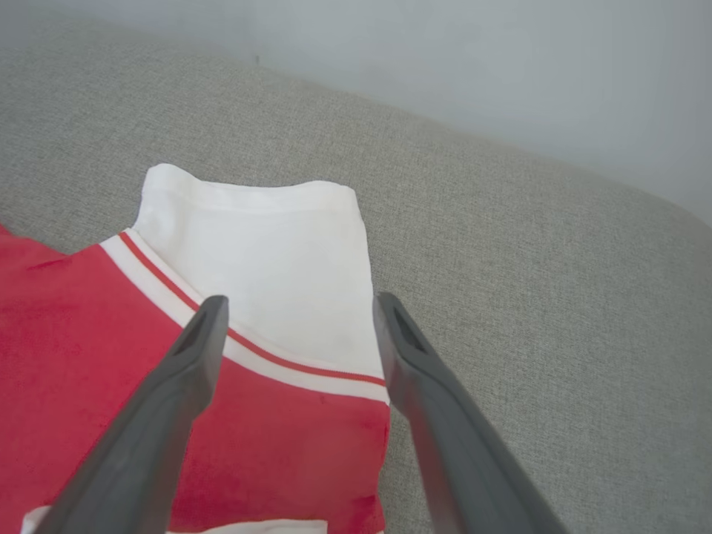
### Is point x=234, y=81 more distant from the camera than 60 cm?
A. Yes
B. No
B

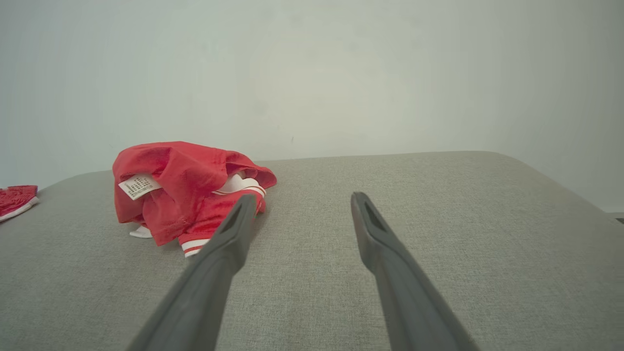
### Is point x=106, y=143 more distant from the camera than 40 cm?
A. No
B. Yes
B

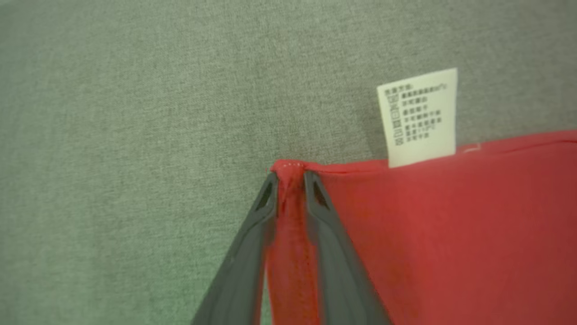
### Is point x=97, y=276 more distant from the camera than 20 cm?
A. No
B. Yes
A

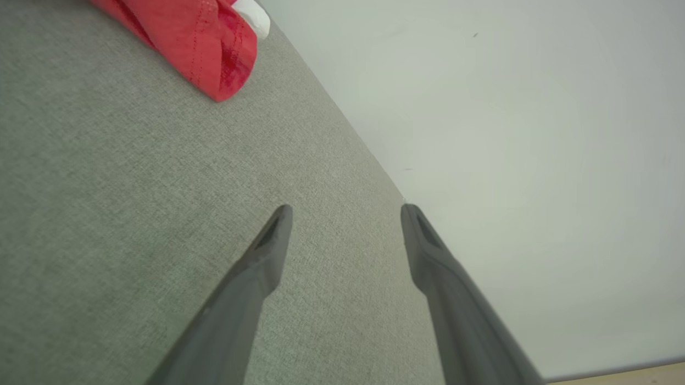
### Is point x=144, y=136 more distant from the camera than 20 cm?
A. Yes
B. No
B

